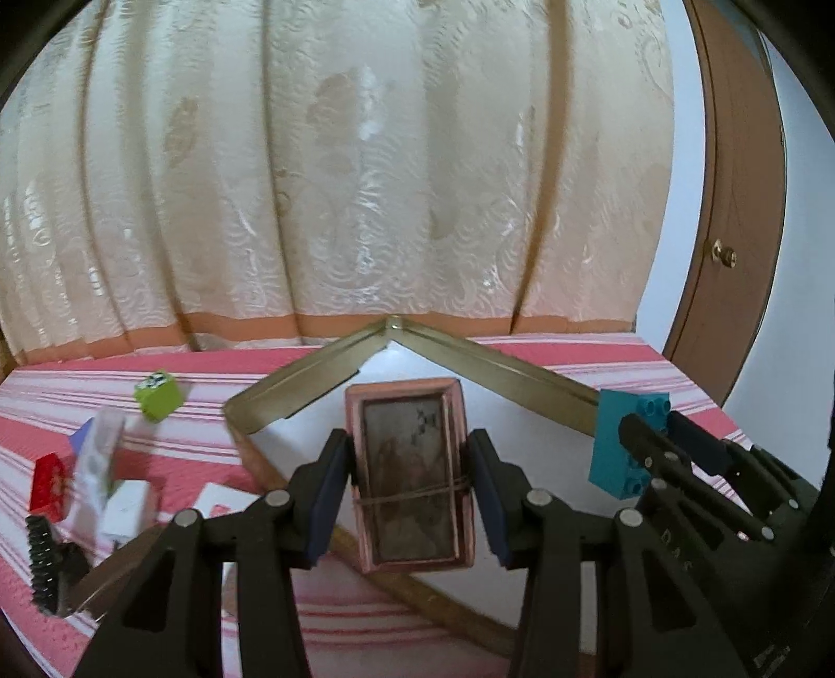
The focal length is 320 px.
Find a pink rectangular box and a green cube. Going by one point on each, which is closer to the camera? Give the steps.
Pink rectangular box: at (410, 472), depth ≈ 10.4 cm
Green cube: at (157, 397), depth ≈ 22.6 cm
Compare the depths: 10.4 < 22.6
Answer: pink rectangular box
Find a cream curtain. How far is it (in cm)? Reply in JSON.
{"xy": [313, 183], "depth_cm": 27.7}
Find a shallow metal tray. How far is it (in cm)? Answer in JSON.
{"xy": [460, 355], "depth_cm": 29.9}
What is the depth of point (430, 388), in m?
0.11
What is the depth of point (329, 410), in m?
0.26
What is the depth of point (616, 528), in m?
0.06
